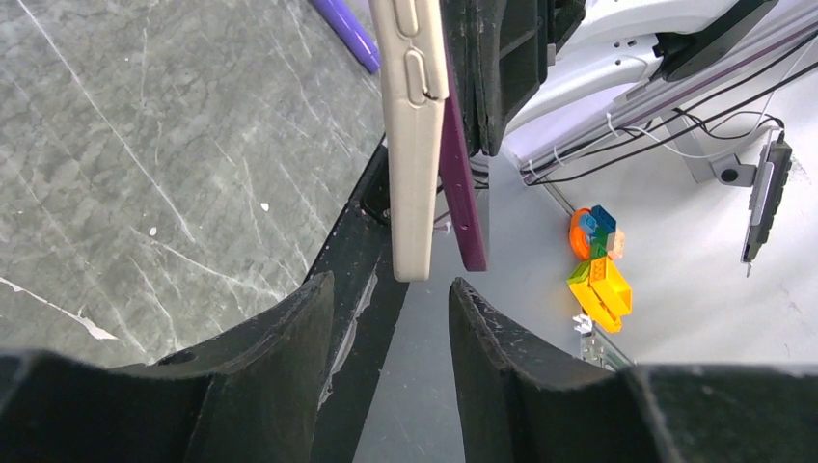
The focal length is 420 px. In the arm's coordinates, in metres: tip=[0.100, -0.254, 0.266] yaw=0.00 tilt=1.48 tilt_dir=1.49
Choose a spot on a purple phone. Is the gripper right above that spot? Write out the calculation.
Purple phone: pixel (461, 193)
Going straight down, the gripper lands at: (390, 282)
Error right in the picture ≈ -0.016 m (as if seen from straight overhead; perspective puts the point's pixel right of the landing spot)
Error up in the picture ≈ 0.003 m
Picture right, in the arm's axes = (cos(yaw), sin(yaw)) = (cos(0.00), sin(0.00)) = (1.000, 0.000)
Picture up, in the arm's axes = (-sin(yaw), cos(yaw)) = (0.000, 1.000)
Move = error right * picture right + error up * picture up = -0.016 * (1.000, 0.000) + 0.003 * (0.000, 1.000) = (-0.016, 0.003) m
New position = tip + move = (0.100, -0.254) + (-0.016, 0.003) = (0.084, -0.251) m
Distance to move = sqrt((-0.016)^2 + 0.003^2) = 0.016 m
Lined up (within 0.02 m)? 0.016 < 0.02, so yes
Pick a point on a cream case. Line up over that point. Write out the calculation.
Cream case: pixel (413, 144)
Going straight down, the gripper lands at: (390, 282)
Error right in the picture ≈ -0.038 m (as if seen from straight overhead; perspective puts the point's pixel right of the landing spot)
Error up in the picture ≈ 0.001 m
Picture right, in the arm's axes = (cos(yaw), sin(yaw)) = (cos(0.00), sin(0.00)) = (1.000, 0.000)
Picture up, in the arm's axes = (-sin(yaw), cos(yaw)) = (0.000, 1.000)
Move = error right * picture right + error up * picture up = -0.038 * (1.000, 0.000) + 0.001 * (0.000, 1.000) = (-0.038, 0.001) m
New position = tip + move = (0.100, -0.254) + (-0.038, 0.001) = (0.062, -0.253) m
Distance to move = sqrt((-0.038)^2 + 0.001^2) = 0.038 m
Lined up before moving (within 0.02 m)? 0.038 >= 0.02, so no
